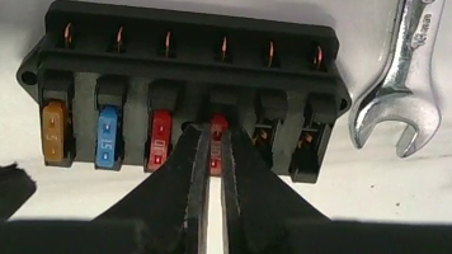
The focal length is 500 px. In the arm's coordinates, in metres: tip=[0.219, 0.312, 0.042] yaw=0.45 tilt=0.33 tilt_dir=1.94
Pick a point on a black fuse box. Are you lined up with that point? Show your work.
Black fuse box: at (114, 75)
Going straight down, the gripper lands at: (205, 115)
Offset right in the picture ≈ -0.027 m
Offset up in the picture ≈ 0.016 m
Picture right, in the arm's axes = (cos(yaw), sin(yaw)) = (cos(0.45), sin(0.45)) = (0.900, 0.435)
Picture up, in the arm's axes = (-sin(yaw), cos(yaw)) = (-0.435, 0.900)
Move = offset right · picture right + offset up · picture up = -0.027 · (0.900, 0.435) + 0.016 · (-0.435, 0.900) = (-0.031, 0.003) m
Goal = tip + move = (0.219, 0.312) + (-0.031, 0.003) = (0.188, 0.315) m
Distance to move = √((-0.031)² + 0.003²) = 0.031 m
Lined up (within 0.02 m)? 0.031 ≥ 0.02, so no
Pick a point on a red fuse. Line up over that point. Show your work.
Red fuse: at (163, 120)
Going straight down, the gripper lands at: (205, 115)
Offset right in the picture ≈ -0.013 m
Offset up in the picture ≈ 0.003 m
Picture right, in the arm's axes = (cos(yaw), sin(yaw)) = (cos(0.45), sin(0.45)) = (0.900, 0.435)
Picture up, in the arm's axes = (-sin(yaw), cos(yaw)) = (-0.435, 0.900)
Move = offset right · picture right + offset up · picture up = -0.013 · (0.900, 0.435) + 0.003 · (-0.435, 0.900) = (-0.013, -0.003) m
Goal = tip + move = (0.219, 0.312) + (-0.013, -0.003) = (0.206, 0.309) m
Distance to move = √((-0.013)² + (-0.003)²) = 0.013 m
Lined up to begin with (within 0.02 m)? 0.013 < 0.02, so yes
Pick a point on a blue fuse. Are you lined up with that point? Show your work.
Blue fuse: at (107, 155)
Going straight down, the gripper lands at: (205, 115)
Offset right in the picture ≈ -0.031 m
Offset up in the picture ≈ -0.009 m
Picture right, in the arm's axes = (cos(yaw), sin(yaw)) = (cos(0.45), sin(0.45)) = (0.900, 0.435)
Picture up, in the arm's axes = (-sin(yaw), cos(yaw)) = (-0.435, 0.900)
Move = offset right · picture right + offset up · picture up = -0.031 · (0.900, 0.435) + (-0.009) · (-0.435, 0.900) = (-0.024, -0.022) m
Goal = tip + move = (0.219, 0.312) + (-0.024, -0.022) = (0.195, 0.290) m
Distance to move = √((-0.024)² + (-0.022)²) = 0.033 m
Lined up (within 0.02 m)? 0.033 ≥ 0.02, so no
